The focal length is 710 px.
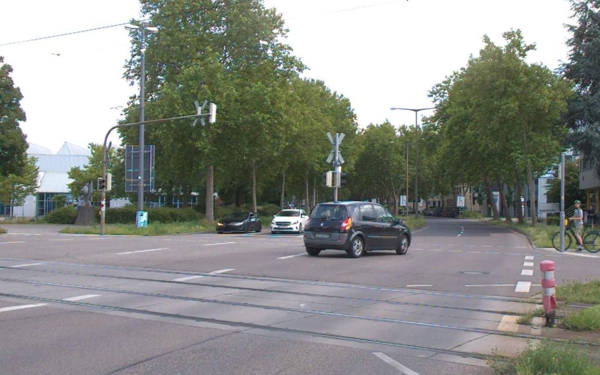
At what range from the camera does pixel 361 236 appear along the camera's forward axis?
20.6m

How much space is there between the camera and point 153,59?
52315mm

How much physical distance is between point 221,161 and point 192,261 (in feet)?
129

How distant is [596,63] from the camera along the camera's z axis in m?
45.6

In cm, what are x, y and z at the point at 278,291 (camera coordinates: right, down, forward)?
(-38, 178, 1285)

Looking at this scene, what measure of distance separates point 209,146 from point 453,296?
3607 cm

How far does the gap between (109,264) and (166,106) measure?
89.7ft

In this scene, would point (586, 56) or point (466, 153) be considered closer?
point (586, 56)

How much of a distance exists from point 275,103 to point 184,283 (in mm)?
34689

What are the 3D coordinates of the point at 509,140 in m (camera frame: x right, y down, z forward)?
(14.87, -3.20, 49.38)

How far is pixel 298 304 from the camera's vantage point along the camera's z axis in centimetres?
1088

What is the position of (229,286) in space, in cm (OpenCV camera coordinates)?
(-132, 177, 1347)

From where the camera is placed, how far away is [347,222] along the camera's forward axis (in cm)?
2037

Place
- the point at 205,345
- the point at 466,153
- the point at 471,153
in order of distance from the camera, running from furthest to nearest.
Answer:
1. the point at 466,153
2. the point at 471,153
3. the point at 205,345

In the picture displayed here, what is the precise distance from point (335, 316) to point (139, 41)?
35.6 meters

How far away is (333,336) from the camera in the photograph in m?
8.21

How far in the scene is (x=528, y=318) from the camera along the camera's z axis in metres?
9.34

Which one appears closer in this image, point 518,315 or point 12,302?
point 518,315

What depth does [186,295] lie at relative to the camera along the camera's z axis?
12.1 metres

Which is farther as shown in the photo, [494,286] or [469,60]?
[469,60]

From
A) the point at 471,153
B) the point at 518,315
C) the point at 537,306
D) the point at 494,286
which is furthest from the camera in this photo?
the point at 471,153

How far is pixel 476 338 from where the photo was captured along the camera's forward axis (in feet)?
26.6

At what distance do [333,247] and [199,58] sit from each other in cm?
2810
